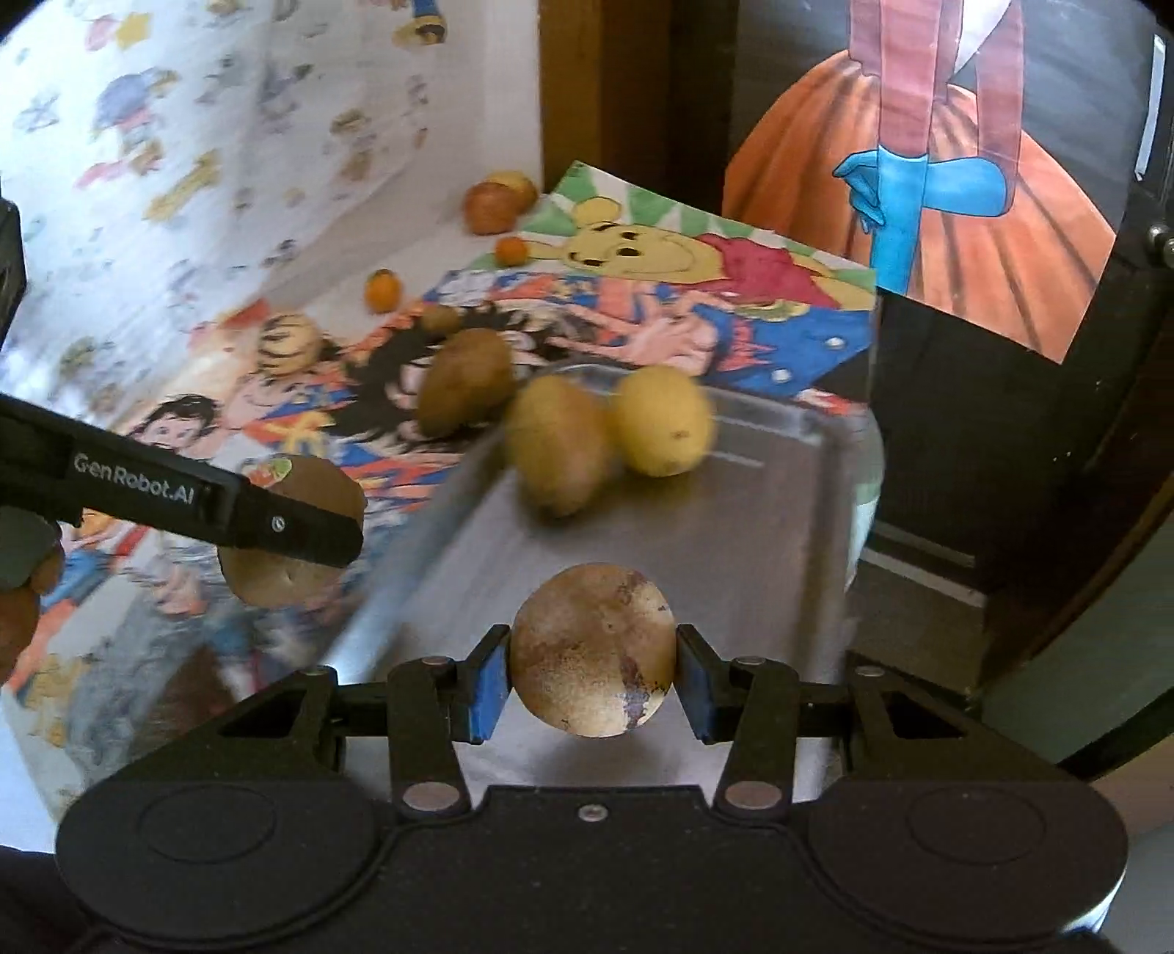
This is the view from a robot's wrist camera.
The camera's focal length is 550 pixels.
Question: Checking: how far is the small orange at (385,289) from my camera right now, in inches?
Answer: Roughly 16.5 inches.

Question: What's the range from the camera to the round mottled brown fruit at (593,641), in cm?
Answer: Roughly 12.1 centimetres.

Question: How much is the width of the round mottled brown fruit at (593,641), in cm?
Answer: Roughly 3.9 centimetres.

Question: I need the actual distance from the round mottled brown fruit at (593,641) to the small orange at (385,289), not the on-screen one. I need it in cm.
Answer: Roughly 40.7 centimetres.

